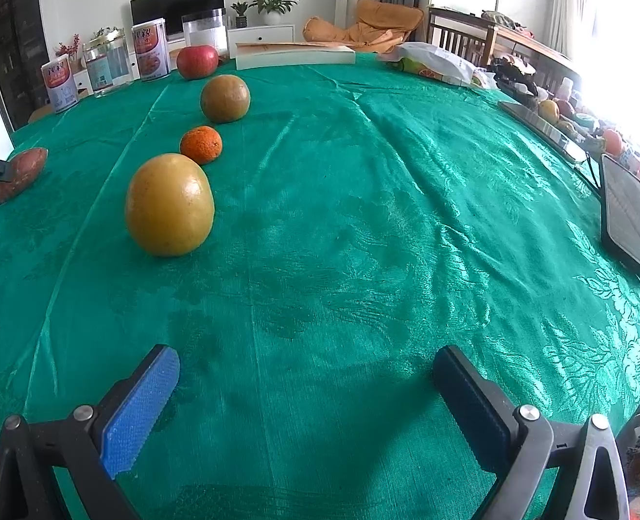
**Does the camera see the spot at pixel (296, 202) at a greater distance than the spot at pixel (331, 339)? True or false?**
true

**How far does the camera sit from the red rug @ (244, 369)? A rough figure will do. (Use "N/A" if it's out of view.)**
N/A

**Judging from the image, how far is the spot at pixel (253, 385) from the red apple @ (197, 62)? A rough figure will do. (Use "N/A" if it's out of view.)**
0.46 m

**Locate a yellow-green fruit and estimate the distance from the camera (m). (Use "N/A" if it's out of view.)**
(169, 205), 0.12 m

**Checking: how far is the spot at pixel (149, 183) from my camera right now? A rough figure will do.**
0.11 m

**i need the depth for the orange tangerine
A rough figure will do. (Use "N/A" if it's out of view.)**
0.19 m

